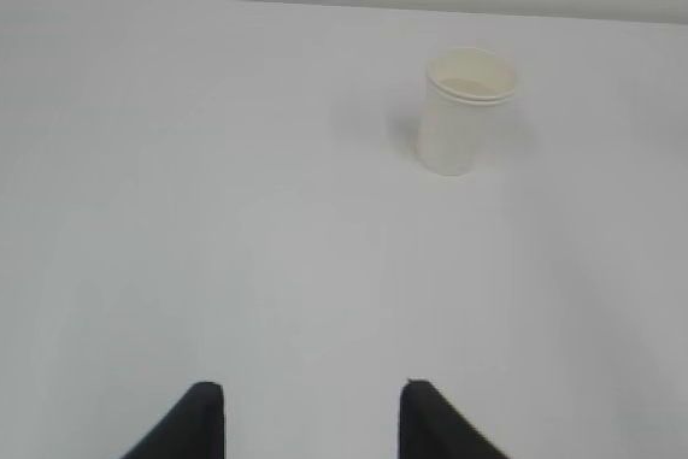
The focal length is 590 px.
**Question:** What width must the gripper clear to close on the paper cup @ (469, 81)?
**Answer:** 5.6 cm.

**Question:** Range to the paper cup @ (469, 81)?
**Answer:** 51.0 cm.

